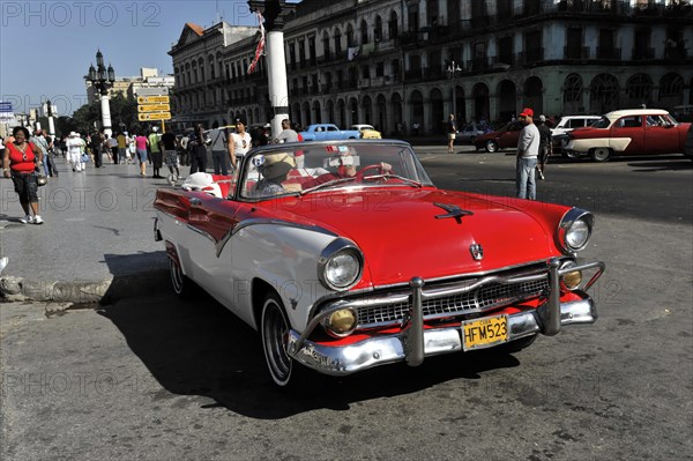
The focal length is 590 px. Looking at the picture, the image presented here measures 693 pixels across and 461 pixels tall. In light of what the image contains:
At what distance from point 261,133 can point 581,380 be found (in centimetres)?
1082

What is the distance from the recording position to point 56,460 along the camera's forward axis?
3.01m

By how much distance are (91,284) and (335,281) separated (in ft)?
13.1

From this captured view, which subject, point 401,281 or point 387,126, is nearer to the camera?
point 401,281

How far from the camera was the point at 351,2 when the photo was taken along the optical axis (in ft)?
192

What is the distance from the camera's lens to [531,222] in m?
3.75

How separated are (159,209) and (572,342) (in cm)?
422

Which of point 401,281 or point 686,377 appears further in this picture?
point 686,377

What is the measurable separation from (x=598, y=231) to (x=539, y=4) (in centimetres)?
3755

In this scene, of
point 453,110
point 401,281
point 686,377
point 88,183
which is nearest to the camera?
point 401,281

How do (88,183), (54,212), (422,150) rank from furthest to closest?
(422,150), (88,183), (54,212)

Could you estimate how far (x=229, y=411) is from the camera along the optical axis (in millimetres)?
3506

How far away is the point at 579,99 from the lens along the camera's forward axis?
41656 millimetres

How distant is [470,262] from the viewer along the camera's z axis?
3.35 metres

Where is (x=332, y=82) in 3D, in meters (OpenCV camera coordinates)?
(-1.56, -16.01, 63.59)

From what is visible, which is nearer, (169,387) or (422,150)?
(169,387)

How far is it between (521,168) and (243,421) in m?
8.35

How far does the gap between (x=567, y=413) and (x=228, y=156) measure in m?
12.1

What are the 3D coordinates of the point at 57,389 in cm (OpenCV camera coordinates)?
(-193, 106, 391)

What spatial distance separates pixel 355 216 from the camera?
359cm

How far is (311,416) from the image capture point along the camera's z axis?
3404mm

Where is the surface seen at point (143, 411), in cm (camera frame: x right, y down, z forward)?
(-123, 110, 355)

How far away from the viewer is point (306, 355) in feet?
10.3
